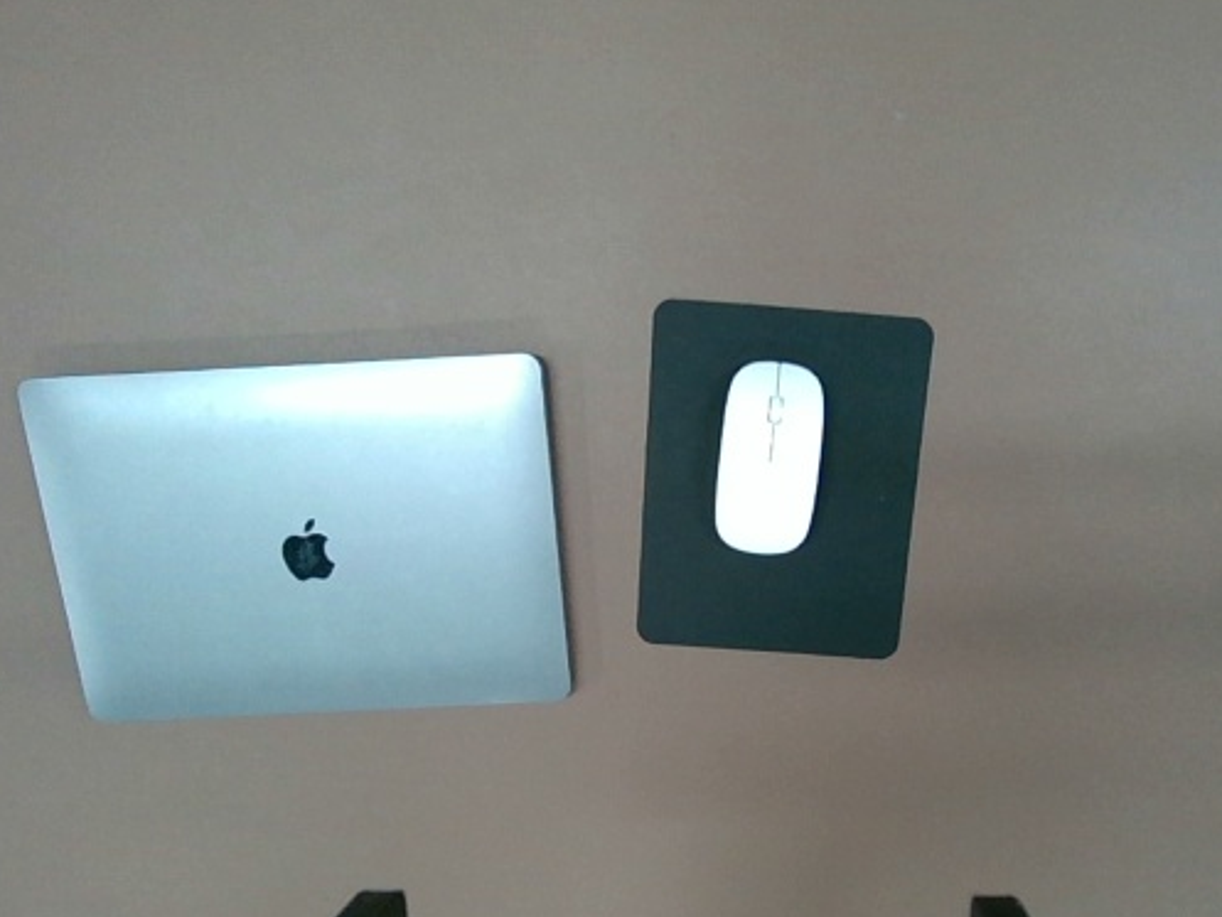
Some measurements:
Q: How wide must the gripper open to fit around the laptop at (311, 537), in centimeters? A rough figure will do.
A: About 21 centimeters across.
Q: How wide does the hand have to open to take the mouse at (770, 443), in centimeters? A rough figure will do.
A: Somewhere near 6 centimeters.
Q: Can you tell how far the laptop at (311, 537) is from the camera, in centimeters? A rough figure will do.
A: It's 57 centimeters away.
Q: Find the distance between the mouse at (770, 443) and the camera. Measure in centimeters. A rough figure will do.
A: Approximately 55 centimeters.
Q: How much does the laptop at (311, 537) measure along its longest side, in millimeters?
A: 308 millimeters.
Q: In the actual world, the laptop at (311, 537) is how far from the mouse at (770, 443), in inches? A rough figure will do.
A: I'd say 11 inches.
